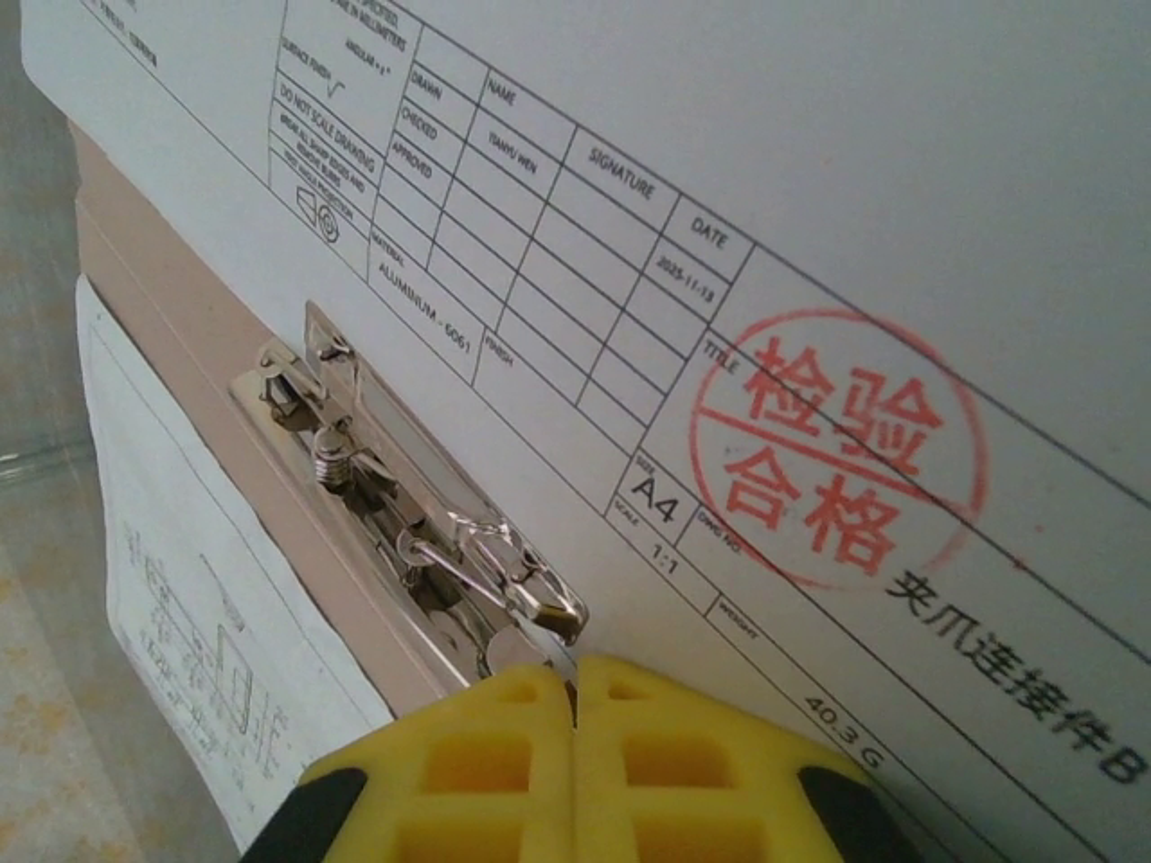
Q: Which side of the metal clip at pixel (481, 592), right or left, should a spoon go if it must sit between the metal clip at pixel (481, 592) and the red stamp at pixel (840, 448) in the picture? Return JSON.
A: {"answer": "right"}
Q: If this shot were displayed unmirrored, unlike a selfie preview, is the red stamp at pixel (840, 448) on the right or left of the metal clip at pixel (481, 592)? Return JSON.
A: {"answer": "right"}
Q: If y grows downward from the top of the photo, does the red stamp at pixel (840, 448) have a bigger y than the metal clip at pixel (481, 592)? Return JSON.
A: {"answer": "no"}
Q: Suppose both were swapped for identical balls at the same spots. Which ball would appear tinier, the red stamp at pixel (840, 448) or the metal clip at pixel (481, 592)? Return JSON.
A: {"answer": "the metal clip"}
